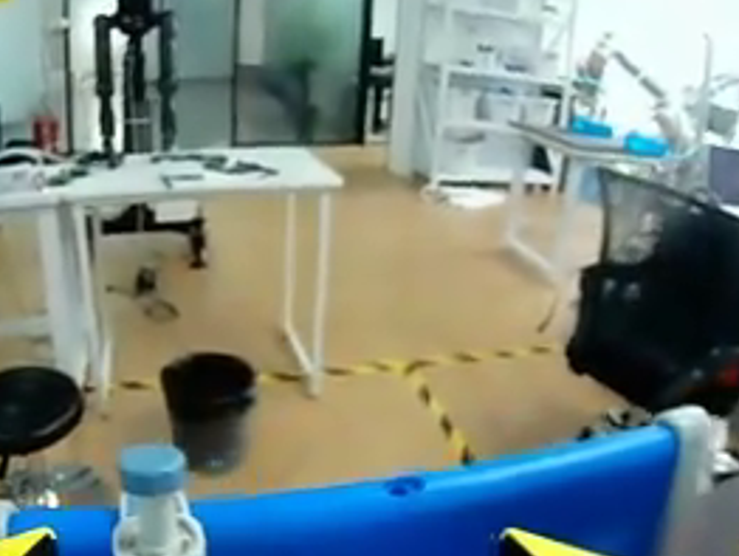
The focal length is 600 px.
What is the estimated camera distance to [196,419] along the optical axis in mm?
1514

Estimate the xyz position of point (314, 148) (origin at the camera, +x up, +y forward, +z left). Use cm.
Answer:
(130.2, 589.9, 52.7)

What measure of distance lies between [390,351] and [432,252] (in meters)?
1.144

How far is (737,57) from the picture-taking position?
5.129 m

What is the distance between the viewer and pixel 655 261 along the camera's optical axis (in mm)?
1336

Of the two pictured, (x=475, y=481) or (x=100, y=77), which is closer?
(x=475, y=481)

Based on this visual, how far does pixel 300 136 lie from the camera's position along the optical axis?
5.838m

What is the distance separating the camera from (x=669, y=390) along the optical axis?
1265 millimetres

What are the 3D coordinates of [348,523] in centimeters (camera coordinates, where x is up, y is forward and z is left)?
(-8.0, 18.4, 0.5)

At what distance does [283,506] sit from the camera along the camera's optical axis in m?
0.183

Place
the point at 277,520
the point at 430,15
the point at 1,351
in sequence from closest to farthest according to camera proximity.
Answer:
the point at 277,520 < the point at 1,351 < the point at 430,15

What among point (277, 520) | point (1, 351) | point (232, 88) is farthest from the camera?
point (232, 88)

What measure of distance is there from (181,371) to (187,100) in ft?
14.389

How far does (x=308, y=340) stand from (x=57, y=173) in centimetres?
115.3

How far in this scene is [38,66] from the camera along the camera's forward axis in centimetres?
468.3

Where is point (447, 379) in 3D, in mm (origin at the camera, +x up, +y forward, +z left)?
(-370, 2180, -291)

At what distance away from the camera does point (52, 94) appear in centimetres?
481.4

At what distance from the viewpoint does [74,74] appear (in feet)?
15.840

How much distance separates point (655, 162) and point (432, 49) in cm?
212.6

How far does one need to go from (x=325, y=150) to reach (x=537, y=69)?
2.147 metres

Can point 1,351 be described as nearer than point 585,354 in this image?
No

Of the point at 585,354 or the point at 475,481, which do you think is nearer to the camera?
the point at 475,481

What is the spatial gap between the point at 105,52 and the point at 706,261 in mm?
2694
